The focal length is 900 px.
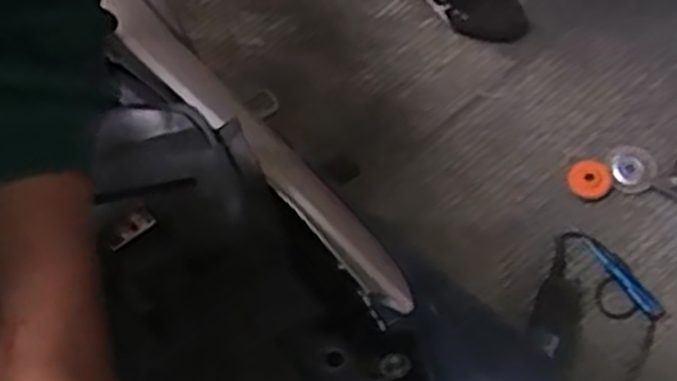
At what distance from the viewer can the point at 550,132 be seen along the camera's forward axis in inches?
60.63

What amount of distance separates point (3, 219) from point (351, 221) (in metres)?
0.350

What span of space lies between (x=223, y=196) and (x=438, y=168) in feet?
3.009

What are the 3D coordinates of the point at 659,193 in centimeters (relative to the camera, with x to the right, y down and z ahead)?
(51.8, 1.0, 151.7)

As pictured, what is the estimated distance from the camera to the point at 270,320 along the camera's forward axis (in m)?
0.632

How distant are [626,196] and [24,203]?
1264 millimetres

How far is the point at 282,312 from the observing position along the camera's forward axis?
63.2 cm

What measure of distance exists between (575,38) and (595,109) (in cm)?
12.7

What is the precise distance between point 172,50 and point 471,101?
33.80 inches

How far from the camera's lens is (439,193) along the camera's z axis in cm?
154.3

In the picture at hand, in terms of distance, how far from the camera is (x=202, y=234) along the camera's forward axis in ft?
2.201

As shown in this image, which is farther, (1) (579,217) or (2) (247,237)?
(1) (579,217)

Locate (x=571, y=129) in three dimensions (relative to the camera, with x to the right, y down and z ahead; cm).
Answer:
(38.0, -9.6, 153.7)

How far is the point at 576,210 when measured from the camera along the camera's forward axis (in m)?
1.489

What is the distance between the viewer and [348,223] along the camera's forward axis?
686 millimetres

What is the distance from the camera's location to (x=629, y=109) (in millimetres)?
1579

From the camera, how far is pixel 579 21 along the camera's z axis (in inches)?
62.58

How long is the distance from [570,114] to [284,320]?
103.6cm

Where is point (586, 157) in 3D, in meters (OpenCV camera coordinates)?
(0.401, -0.049, 1.518)
